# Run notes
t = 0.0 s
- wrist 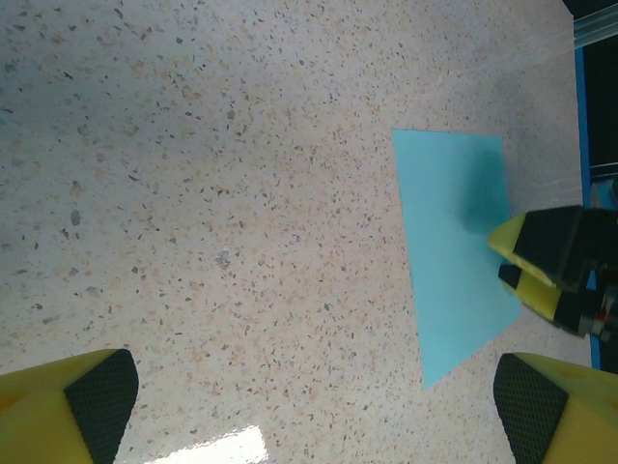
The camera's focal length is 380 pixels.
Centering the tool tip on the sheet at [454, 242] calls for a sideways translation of 0.120 m right.
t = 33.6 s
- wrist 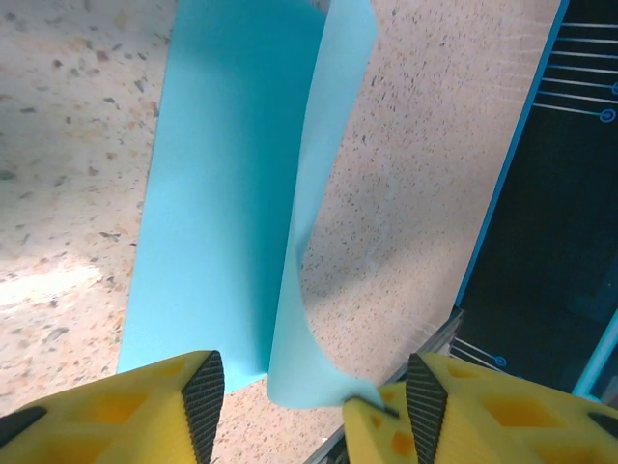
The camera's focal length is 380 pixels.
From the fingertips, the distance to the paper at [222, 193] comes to 0.088 m.
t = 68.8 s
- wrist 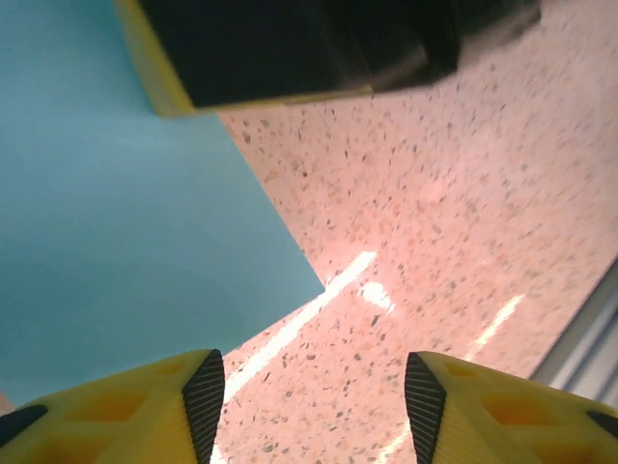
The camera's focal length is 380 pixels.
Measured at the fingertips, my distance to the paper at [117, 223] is 0.079 m.
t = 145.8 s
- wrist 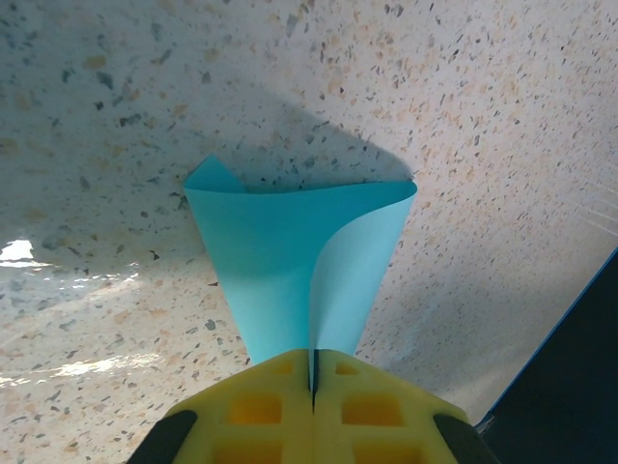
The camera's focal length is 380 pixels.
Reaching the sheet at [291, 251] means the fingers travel 0.007 m left, 0.016 m up and 0.031 m forward.
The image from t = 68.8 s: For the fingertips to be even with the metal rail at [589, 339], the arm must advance 0.114 m.
